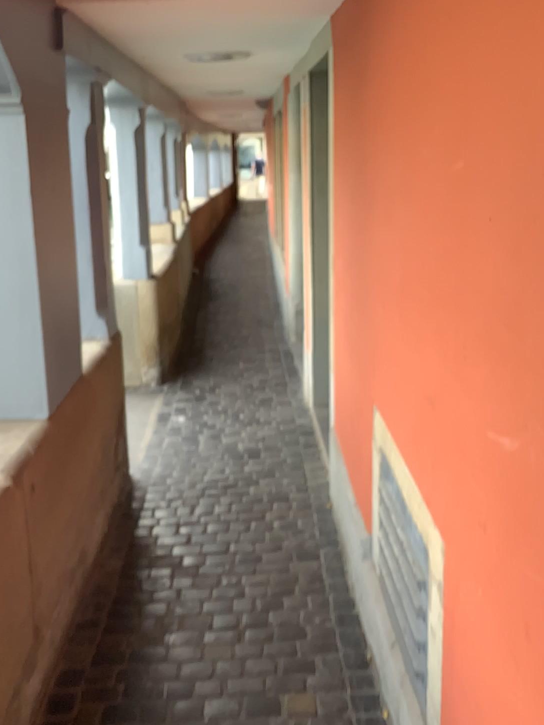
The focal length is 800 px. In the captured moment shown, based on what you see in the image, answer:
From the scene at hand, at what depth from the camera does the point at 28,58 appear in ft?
7.44

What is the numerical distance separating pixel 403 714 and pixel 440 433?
2.97 ft

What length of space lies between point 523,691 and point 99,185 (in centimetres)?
282

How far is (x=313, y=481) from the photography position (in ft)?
12.7

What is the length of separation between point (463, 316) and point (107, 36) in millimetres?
2377

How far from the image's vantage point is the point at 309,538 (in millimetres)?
3276

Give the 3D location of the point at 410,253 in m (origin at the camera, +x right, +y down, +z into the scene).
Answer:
(0.32, -0.25, 1.87)

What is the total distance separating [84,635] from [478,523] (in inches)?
67.8

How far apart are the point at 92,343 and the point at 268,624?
4.67ft

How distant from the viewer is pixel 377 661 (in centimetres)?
234

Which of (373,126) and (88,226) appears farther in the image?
(88,226)

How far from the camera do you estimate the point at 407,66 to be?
5.92ft

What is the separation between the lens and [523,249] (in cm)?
108

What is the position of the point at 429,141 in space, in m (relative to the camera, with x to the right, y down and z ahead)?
(0.32, -0.45, 1.62)

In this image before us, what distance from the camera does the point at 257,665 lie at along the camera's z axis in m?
2.45

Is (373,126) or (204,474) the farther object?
(204,474)

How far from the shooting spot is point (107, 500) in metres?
3.37

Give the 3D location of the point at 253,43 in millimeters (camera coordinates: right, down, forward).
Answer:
(-89, -1526, 3832)

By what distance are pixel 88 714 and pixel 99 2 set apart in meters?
2.20

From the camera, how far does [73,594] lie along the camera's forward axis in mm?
2724

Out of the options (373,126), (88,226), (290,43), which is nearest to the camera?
(373,126)

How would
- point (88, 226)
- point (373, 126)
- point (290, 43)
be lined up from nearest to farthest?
point (373, 126) < point (88, 226) < point (290, 43)
